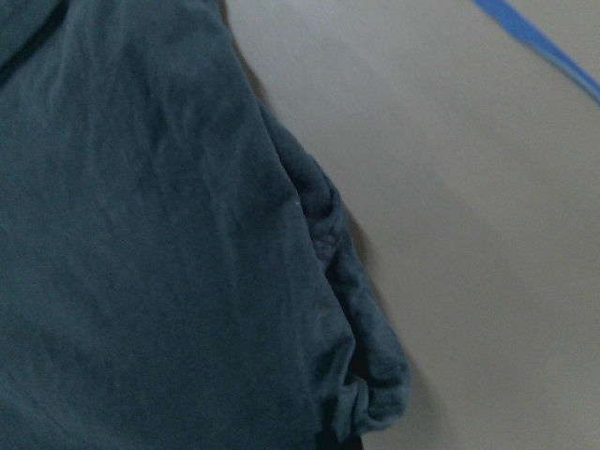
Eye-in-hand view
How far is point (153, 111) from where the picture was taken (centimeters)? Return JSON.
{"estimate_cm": 21.3}
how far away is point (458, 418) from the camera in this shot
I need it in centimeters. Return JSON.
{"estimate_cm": 20.0}
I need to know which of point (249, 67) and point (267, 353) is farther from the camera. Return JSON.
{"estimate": "point (249, 67)"}
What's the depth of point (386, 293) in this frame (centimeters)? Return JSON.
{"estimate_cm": 21.0}
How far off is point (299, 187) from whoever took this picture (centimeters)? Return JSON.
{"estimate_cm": 20.0}
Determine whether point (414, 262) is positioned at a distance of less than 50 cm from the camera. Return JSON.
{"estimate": true}
